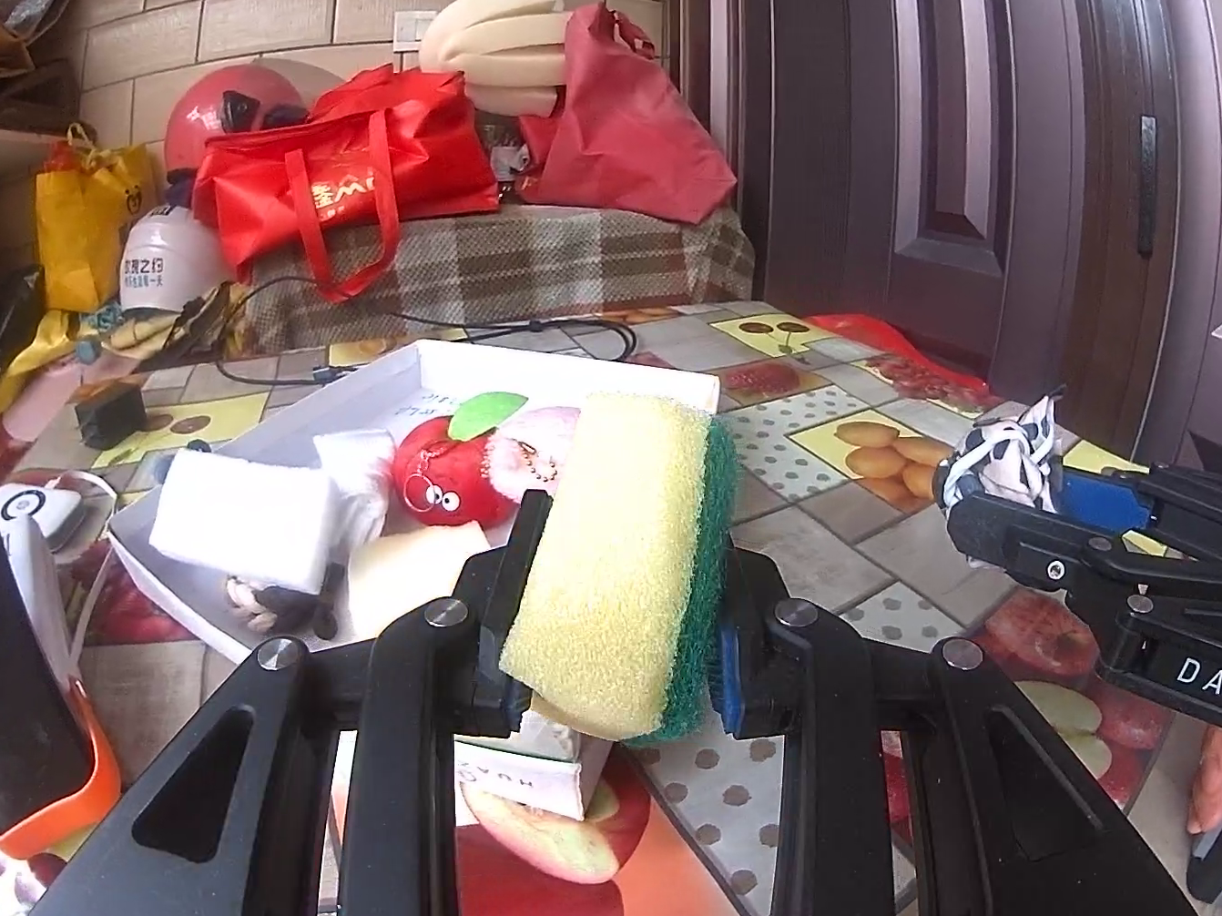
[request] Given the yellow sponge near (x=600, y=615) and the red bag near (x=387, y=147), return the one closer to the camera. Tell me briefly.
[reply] Closer: the yellow sponge
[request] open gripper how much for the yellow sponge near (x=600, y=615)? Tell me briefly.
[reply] I'd put it at 2.3 cm.
